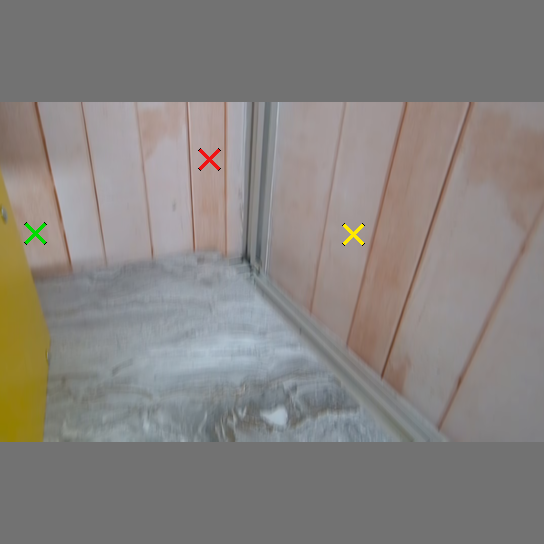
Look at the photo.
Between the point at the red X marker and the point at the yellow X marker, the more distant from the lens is the point at the red X marker.
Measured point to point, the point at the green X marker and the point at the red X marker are 25.8 cm apart.
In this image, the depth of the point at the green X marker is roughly 40.6 cm.
